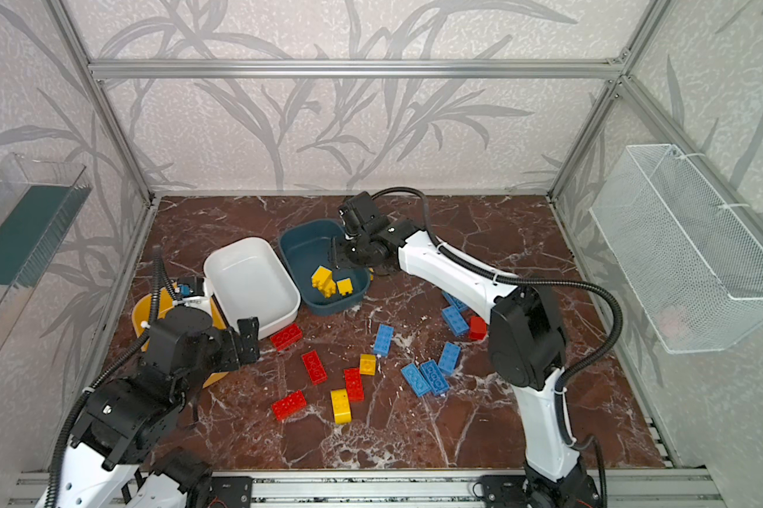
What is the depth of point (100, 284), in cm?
104.6
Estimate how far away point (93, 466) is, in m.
0.434
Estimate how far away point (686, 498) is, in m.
0.762
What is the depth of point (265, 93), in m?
1.032
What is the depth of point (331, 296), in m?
1.008
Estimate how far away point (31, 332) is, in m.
0.814
